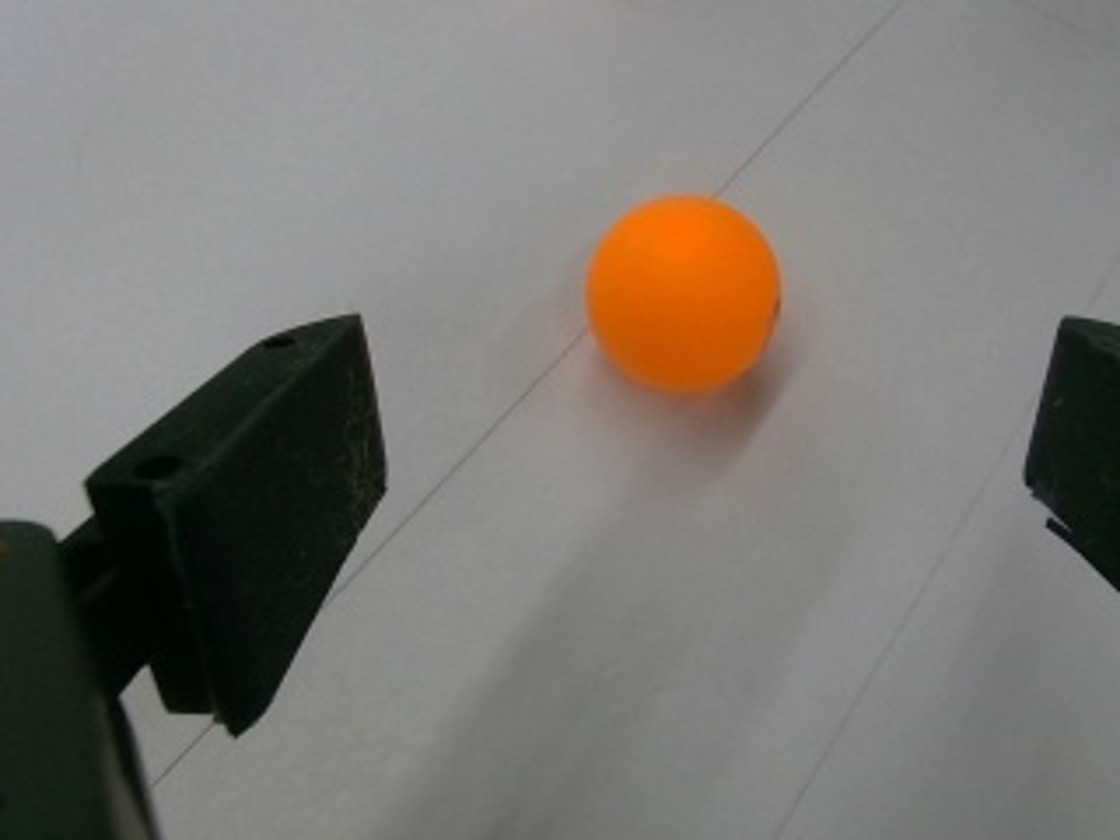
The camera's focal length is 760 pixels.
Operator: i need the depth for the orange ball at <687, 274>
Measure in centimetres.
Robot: 14.0 centimetres
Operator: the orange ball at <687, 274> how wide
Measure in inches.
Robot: 1.4 inches
